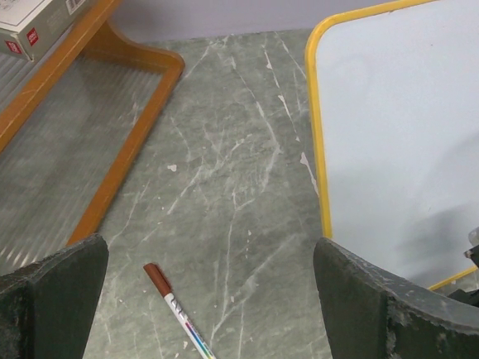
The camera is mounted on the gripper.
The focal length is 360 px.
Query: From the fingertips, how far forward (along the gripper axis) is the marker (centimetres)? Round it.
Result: 11 cm
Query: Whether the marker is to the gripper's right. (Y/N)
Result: N
